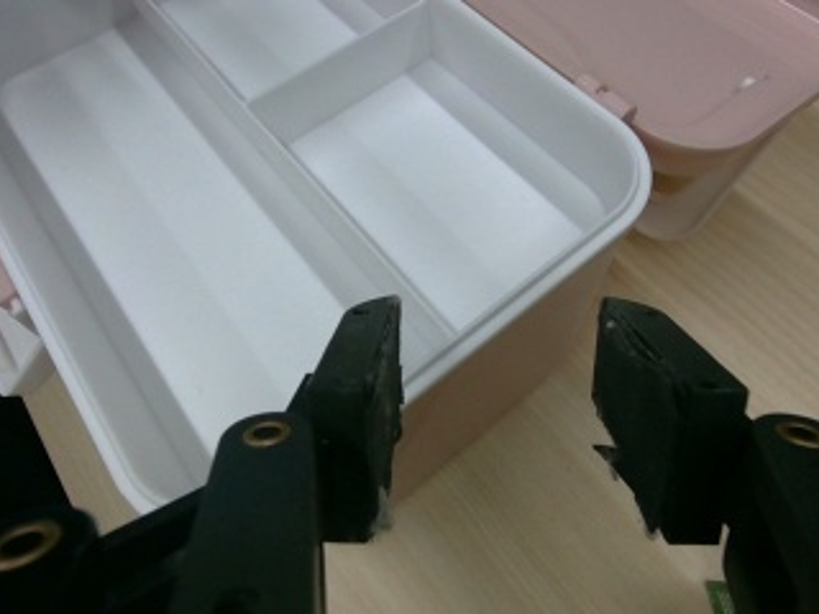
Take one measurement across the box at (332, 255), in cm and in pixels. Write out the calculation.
True span ≈ 17.1 cm
Edge pixels: (1, 255), (607, 255)
Span in the image = 607 − 1 = 606 px
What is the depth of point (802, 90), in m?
0.20
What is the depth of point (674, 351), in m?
0.08
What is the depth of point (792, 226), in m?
0.29
